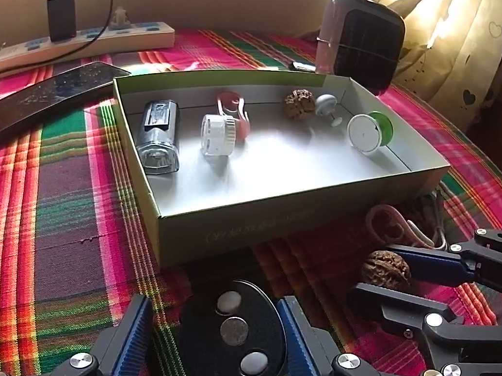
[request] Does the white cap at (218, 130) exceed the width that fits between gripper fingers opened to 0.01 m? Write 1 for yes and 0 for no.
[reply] 1
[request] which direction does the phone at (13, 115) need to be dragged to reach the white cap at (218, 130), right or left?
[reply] Right
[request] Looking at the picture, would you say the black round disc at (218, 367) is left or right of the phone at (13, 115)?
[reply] Right
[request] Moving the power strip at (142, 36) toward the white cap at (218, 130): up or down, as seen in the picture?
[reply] Down
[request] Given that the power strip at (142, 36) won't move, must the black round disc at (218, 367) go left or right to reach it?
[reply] Left
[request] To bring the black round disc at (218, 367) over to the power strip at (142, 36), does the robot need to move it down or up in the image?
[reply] Up
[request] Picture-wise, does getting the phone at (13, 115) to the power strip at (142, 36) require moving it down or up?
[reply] Up
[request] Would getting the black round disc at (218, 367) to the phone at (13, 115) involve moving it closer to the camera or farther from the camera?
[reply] Farther
